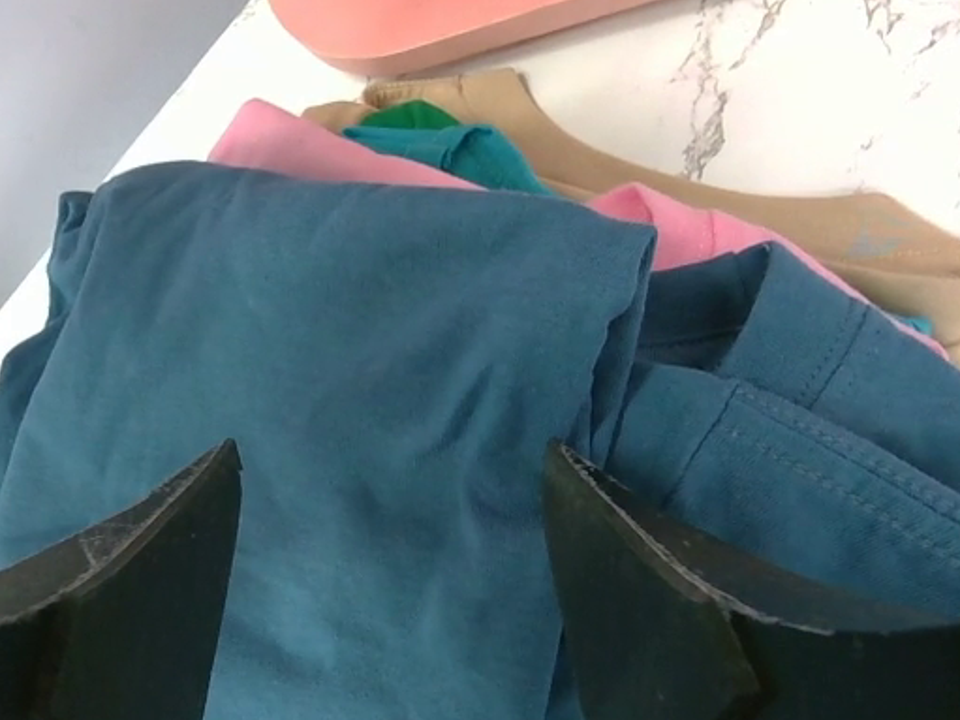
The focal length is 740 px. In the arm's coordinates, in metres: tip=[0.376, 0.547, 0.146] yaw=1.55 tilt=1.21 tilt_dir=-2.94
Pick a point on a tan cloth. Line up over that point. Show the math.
Tan cloth: pixel (913, 267)
Going straight down, the gripper lands at: (408, 470)
Gap right in the picture ~ 0.108 m
Gap up in the picture ~ 0.061 m
Picture right, in the arm's axes = (cos(yaw), sin(yaw)) = (cos(1.55), sin(1.55)) = (0.021, 1.000)
Picture up, in the arm's axes = (-sin(yaw), cos(yaw)) = (-1.000, 0.021)
Move = gap right * picture right + gap up * picture up = 0.108 * (0.021, 1.000) + 0.061 * (-1.000, 0.021) = (-0.059, 0.109) m
Goal = tip + move = (0.376, 0.547) + (-0.059, 0.109) = (0.317, 0.656) m
Distance to move = sqrt((-0.059)**2 + 0.109**2) = 0.124 m
Lined up already (within 0.02 m)? 0.124 >= 0.02, so no
